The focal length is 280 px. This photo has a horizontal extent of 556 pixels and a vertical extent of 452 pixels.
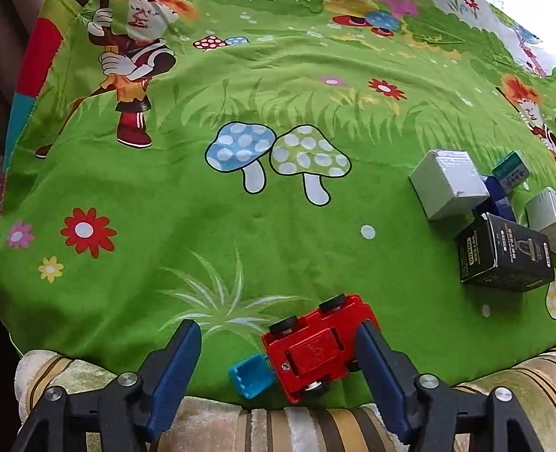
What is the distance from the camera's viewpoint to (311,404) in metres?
0.123

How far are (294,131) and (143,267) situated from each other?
0.142 meters

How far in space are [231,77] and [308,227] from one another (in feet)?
0.538

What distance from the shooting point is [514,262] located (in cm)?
13.1

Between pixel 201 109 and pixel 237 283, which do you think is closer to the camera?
pixel 237 283

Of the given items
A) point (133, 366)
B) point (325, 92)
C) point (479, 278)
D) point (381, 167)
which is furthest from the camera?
point (325, 92)

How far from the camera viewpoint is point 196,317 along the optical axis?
13.6 cm

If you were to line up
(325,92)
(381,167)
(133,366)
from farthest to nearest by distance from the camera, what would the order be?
(325,92) > (381,167) > (133,366)

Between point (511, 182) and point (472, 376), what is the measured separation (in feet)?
0.517

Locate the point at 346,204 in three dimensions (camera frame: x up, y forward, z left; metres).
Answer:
(0.015, 0.180, -0.045)

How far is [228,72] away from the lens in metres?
0.235

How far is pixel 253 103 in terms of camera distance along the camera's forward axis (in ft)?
0.701

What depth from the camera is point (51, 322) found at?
0.361ft

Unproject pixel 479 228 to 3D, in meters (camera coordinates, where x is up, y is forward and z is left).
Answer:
(0.001, 0.150, -0.134)

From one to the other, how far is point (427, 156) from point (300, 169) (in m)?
0.091

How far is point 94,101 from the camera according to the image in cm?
17.1

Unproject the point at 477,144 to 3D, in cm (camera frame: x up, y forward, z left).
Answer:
(9.1, 23.0, -20.9)

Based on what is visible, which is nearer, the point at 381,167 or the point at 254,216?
the point at 254,216

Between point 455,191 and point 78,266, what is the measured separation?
0.760ft

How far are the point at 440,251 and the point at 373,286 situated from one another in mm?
62

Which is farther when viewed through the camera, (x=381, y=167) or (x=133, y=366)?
(x=381, y=167)

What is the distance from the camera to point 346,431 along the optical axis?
0.095m

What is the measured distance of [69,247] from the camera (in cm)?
12.7
